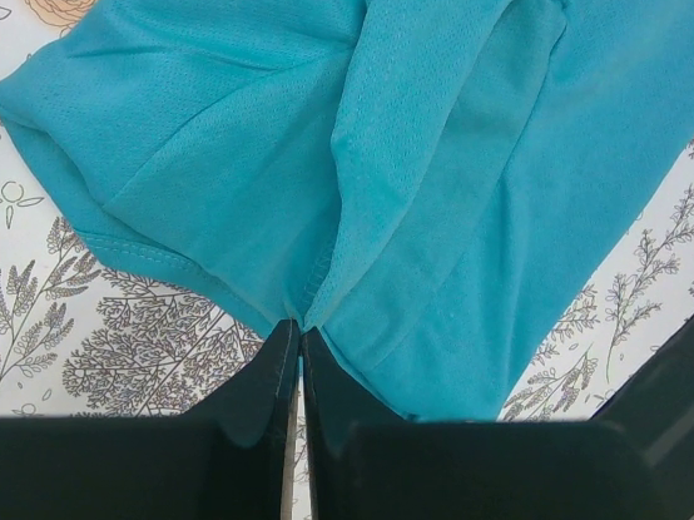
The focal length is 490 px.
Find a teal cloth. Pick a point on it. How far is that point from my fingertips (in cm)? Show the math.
Where the fingertips would meet: at (297, 333), depth ≈ 14.9 cm
Teal cloth: at (396, 159), depth ≈ 18.0 cm
Ahead = object depth - fingertip depth = 18.0 - 14.9 = 3.1 cm
Right of the fingertips ≈ 3.6 cm
Down from the fingertips ≈ -6.0 cm
Total distance = √(ahead² + right² + down²) = √(3.1² + 3.6² + (-6.0)²) = 7.7 cm
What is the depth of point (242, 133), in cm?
17.9
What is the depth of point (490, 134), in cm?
20.9
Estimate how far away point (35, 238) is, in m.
0.200
